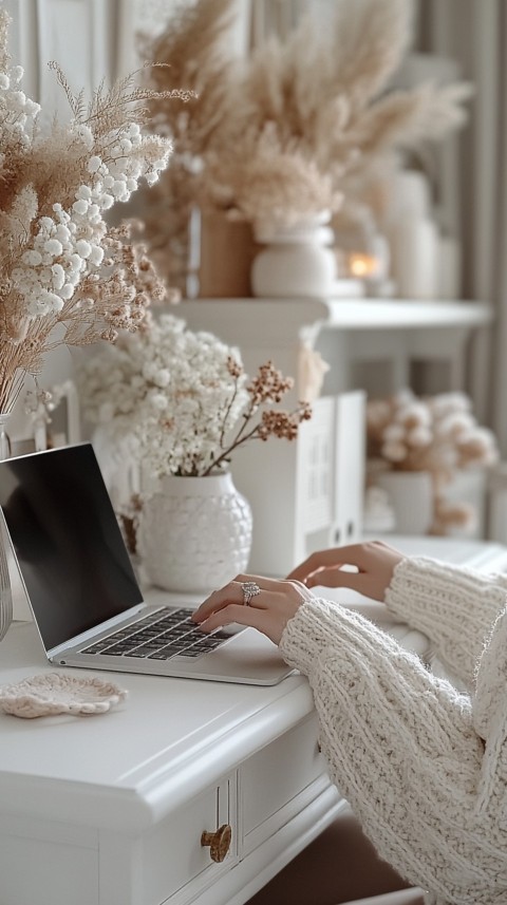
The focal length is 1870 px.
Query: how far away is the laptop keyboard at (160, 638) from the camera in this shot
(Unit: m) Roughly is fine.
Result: about 2.32 metres
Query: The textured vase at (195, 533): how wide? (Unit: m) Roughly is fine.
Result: about 0.17 metres
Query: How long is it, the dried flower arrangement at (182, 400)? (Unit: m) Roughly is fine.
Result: about 0.32 metres
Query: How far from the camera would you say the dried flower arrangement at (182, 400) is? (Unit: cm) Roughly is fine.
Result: about 255 centimetres
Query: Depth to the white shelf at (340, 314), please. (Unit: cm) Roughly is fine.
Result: about 304 centimetres
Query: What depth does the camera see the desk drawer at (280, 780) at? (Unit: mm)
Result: about 2233 millimetres
